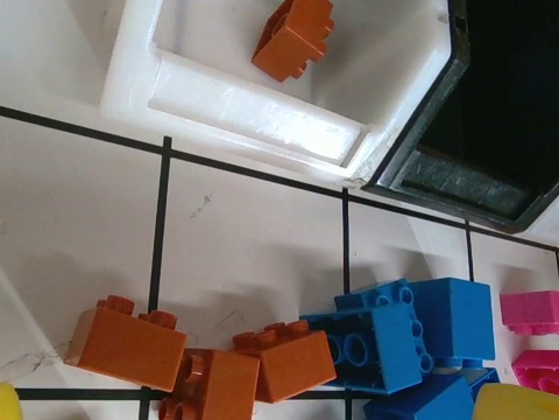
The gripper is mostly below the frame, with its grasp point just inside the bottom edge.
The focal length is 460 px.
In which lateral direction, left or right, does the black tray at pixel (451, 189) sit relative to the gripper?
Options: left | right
right

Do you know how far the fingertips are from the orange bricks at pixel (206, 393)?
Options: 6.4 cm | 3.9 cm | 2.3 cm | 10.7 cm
6.4 cm

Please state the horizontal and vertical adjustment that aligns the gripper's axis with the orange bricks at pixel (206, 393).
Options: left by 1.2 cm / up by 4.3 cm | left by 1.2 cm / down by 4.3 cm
left by 1.2 cm / down by 4.3 cm

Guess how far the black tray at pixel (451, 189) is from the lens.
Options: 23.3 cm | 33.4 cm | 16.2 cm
23.3 cm

